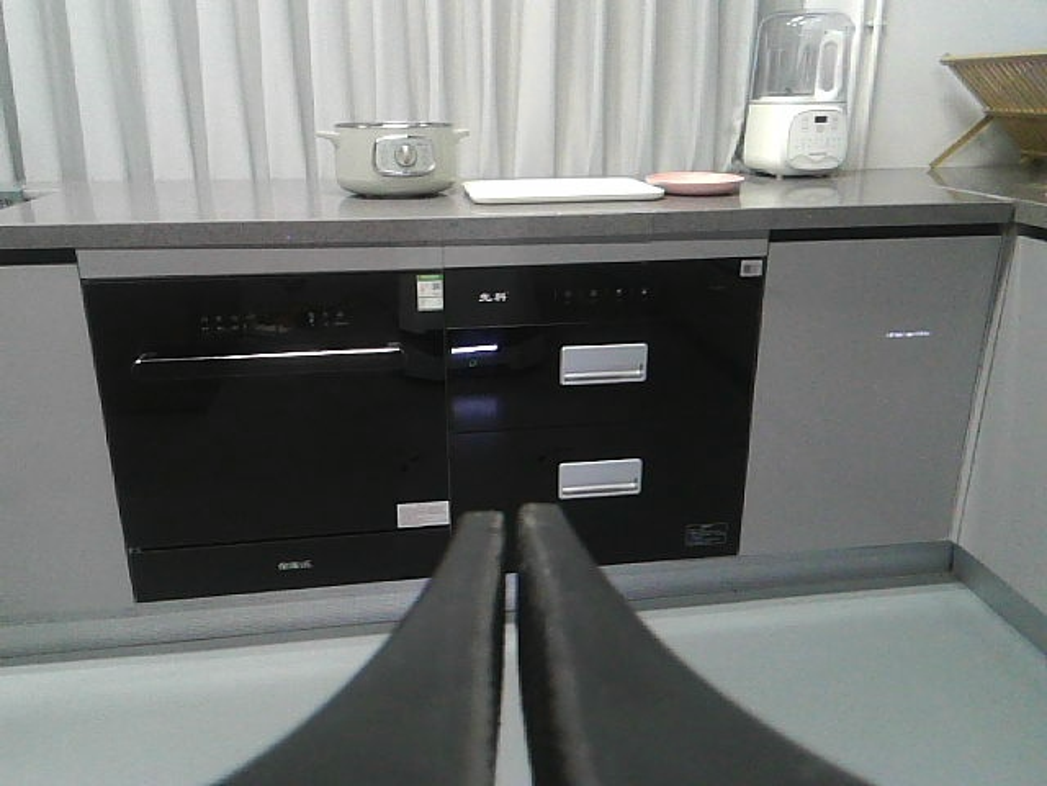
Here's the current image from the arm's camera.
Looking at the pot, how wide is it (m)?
0.13 m

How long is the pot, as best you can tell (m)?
0.23 m

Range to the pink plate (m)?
1.59 m

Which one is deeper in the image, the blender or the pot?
The blender

